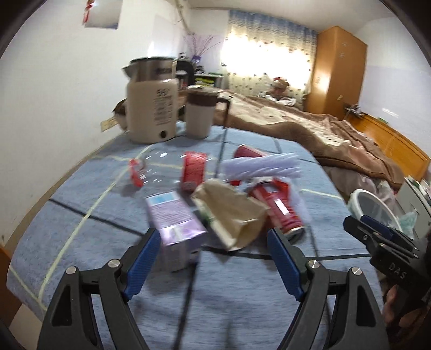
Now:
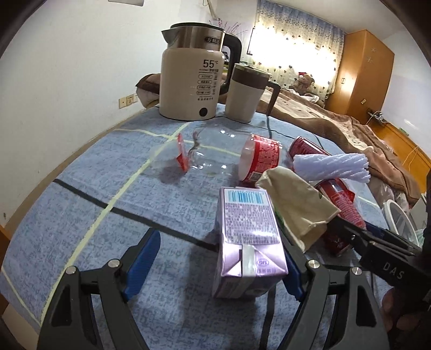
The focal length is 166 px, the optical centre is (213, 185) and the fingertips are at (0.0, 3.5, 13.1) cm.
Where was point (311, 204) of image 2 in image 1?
[239, 206]
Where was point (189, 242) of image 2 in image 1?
[137, 235]
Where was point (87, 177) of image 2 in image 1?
[72, 196]
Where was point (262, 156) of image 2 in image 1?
[190, 168]
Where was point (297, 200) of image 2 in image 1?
[228, 204]
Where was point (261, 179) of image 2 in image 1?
[197, 190]
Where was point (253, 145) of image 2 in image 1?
[184, 161]
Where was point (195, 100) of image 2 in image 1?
[154, 125]
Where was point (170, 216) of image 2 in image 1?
[126, 218]
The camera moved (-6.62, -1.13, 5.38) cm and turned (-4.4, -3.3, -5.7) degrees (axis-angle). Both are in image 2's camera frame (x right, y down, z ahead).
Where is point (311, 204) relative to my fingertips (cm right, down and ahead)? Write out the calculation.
In image 1: (239, 206)
Lens distortion: too large to triangulate
Depth by eye ~ 14.4 cm
Right of the camera ~ 9.8 cm
Down from the camera ~ 1.9 cm
Offset = (right, down, depth) - fingertips = (9.8, 1.9, 14.4) - (0.0, 3.5, 13.1) = (9.8, -1.6, 1.3) cm
If I closed now, would that point be between the fingertips? no
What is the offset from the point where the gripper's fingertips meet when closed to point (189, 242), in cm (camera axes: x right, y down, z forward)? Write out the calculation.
In image 1: (137, 235)
Lens distortion: too large to triangulate
Depth by eye ~ 13.3 cm
Right of the camera ~ -2.0 cm
Down from the camera ~ 4.8 cm
Offset = (right, down, depth) - fingertips = (-2.0, 4.8, 13.3) - (0.0, 3.5, 13.1) = (-2.0, 1.3, 0.2) cm
If I closed now, would that point be between the fingertips? maybe
